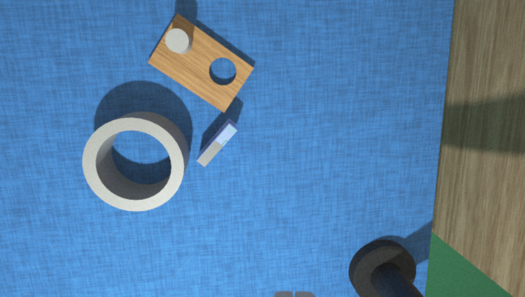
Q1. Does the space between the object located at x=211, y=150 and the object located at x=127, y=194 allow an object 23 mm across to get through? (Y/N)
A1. N

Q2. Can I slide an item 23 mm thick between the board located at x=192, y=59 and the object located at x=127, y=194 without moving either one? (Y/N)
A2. Y

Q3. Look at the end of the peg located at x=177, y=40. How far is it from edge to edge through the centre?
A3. approx. 23 mm

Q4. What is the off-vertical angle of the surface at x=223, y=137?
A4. approx. 89°

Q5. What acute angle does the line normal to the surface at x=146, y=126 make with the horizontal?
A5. approx. 90°

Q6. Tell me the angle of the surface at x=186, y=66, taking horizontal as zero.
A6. approx. 0°

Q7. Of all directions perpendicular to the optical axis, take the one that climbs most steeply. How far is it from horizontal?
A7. approx. 15°

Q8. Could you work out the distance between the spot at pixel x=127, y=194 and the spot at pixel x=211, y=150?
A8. approx. 105 mm

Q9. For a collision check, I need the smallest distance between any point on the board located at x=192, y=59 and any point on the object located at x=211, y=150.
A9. approx. 9 mm

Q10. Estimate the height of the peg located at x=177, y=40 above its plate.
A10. approx. 35 mm

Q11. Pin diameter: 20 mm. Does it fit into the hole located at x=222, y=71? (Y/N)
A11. Y

